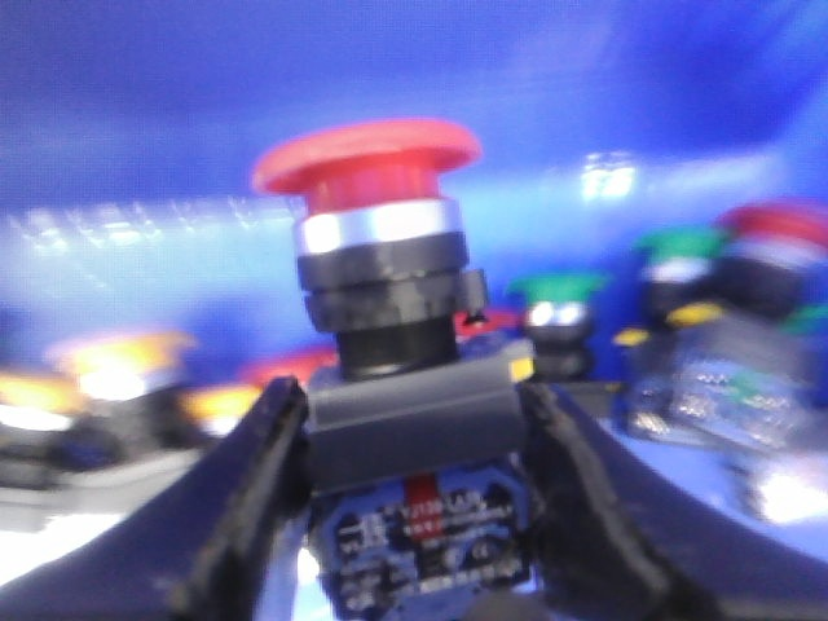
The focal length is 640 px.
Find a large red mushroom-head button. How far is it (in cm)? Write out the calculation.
Location: (364, 164)
Edge pixels: (254, 181), (480, 148)
Size in pixels = √((480 - 254)² + (181 - 148)²) = 228 px
True size ≈ 4.0 cm
Distance = focal length × true size / size in pixels = 640 × 4.0 / 228 = 11.2 cm
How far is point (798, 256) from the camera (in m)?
0.218
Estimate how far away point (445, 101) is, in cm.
28.3
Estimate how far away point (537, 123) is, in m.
0.293
